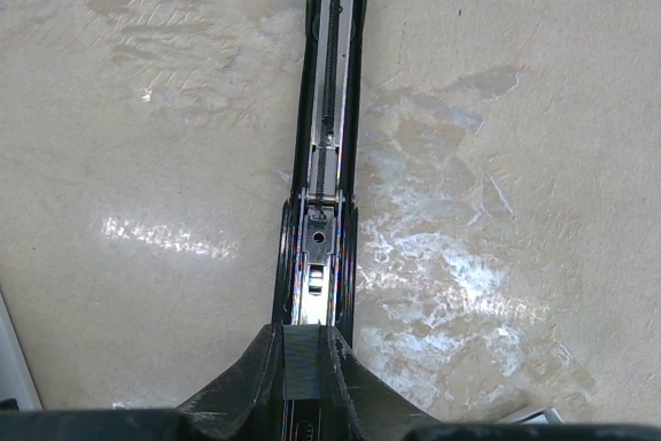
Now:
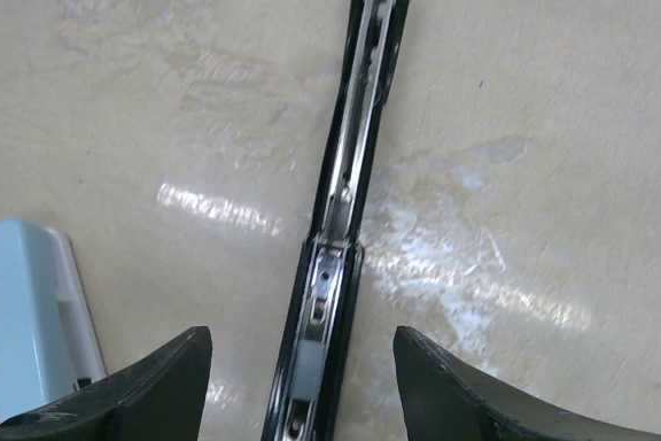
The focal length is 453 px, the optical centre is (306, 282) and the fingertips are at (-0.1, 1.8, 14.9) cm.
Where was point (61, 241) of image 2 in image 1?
out of view
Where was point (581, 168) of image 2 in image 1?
[580, 96]
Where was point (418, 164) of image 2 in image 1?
[400, 104]
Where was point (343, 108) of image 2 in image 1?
[317, 43]
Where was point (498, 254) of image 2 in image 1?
[503, 198]
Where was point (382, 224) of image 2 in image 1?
[367, 175]
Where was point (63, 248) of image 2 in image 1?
out of view
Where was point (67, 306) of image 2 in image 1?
out of view
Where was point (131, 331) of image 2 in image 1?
[67, 334]
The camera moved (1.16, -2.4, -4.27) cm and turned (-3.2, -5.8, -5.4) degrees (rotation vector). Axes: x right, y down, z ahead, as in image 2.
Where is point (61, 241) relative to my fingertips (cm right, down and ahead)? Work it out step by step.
Match in image 1: out of view, so can't triangulate
Estimated depth ≈ 24.0 cm
Right of the camera = (x - centre x) * depth / focal length = (61 - 306) * 24.0 / 453 = -13.0 cm
Down from the camera = (y - centre y) * depth / focal length = (241 - 282) * 24.0 / 453 = -2.2 cm
Offset = (right, down, depth) - fingertips = (-13.0, -2.2, 24.0) - (-0.1, 1.8, 14.9) = (-12.9, -4.0, 9.1) cm
Is that point where the fingertips would close? no
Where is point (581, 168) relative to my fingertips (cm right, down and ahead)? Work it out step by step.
Match in image 1: (580, 96)
Lens distortion: small
With the camera's turn undone = (580, 96) rotated by (3.2, 5.8, 5.4) degrees = (675, 82)
Shift in x = 675 - 581 = 94 px
Pixels from centre = 675 - 306 = 369 px
Depth = (focal length * move right - pixels from centre * move ahead) / shift = (453 * 1.16 - 369 * (-4.27)) / 94 = (525.48 - (-1575.63)) / 94 = 2101.11 / 94 = 22.4 cm
Right of the camera ≈ 13.8 cm
Down from the camera ≈ -5.7 cm
Offset = (right, down, depth) - fingertips = (13.8, -5.7, 22.4) - (-0.1, 1.8, 14.9) = (13.9, -7.5, 7.5) cm
Is that point where the fingertips would close? no
